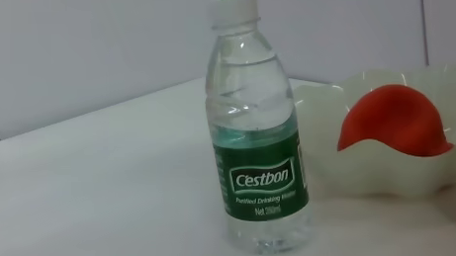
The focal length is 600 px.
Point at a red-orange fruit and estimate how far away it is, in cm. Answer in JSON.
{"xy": [392, 122], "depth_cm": 46.7}
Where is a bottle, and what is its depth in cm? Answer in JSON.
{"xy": [255, 141], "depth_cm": 38.7}
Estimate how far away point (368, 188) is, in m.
0.452
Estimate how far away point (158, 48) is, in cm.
96.4
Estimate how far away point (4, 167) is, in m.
0.740
